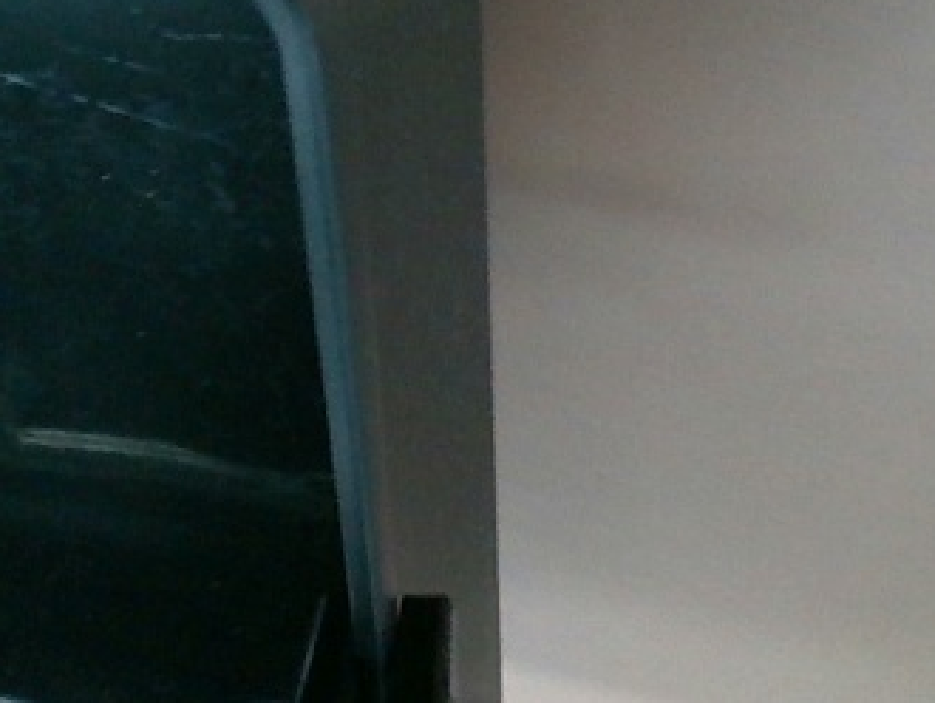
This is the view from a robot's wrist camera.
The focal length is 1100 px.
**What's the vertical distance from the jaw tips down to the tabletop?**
16 centimetres

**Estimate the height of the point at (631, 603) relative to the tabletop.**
0 centimetres

